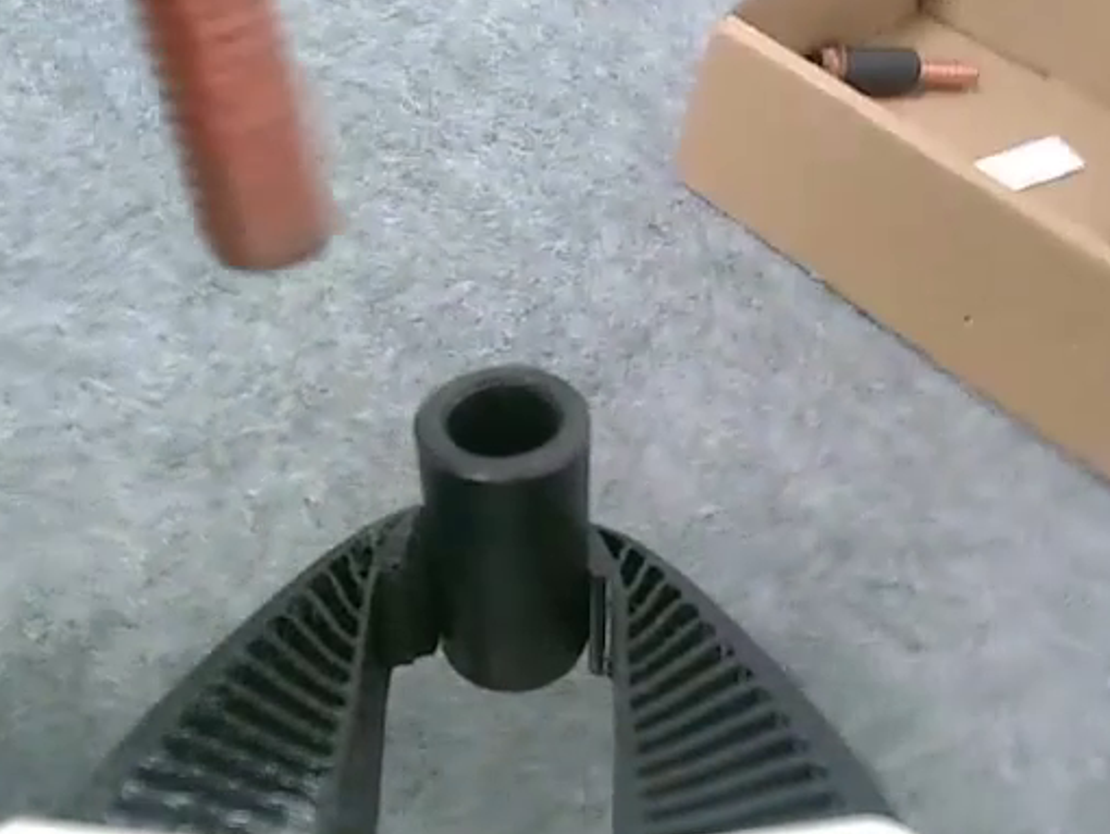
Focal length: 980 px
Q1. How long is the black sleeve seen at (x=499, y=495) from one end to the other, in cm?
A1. I make the black sleeve seen at (x=499, y=495) about 4.4 centimeters.

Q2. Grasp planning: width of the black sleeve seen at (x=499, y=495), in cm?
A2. It measures about 1.9 centimeters.

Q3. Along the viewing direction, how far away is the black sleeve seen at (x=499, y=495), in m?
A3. 0.109 meters from the camera.

